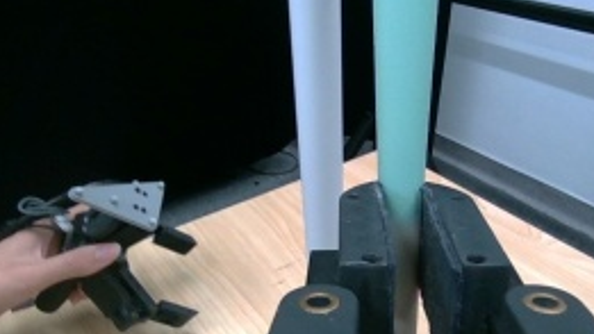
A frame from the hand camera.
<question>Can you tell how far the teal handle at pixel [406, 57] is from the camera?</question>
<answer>0.08 m.</answer>
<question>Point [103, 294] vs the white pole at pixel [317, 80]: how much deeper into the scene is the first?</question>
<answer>0.26 m.</answer>
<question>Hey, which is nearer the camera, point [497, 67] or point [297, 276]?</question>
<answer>Point [297, 276].</answer>
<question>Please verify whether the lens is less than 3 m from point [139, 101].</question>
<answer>Yes.</answer>
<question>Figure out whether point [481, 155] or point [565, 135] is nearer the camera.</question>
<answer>Point [565, 135].</answer>
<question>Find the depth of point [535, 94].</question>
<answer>1.58 m.</answer>
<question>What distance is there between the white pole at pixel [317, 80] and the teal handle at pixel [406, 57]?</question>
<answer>0.10 m.</answer>
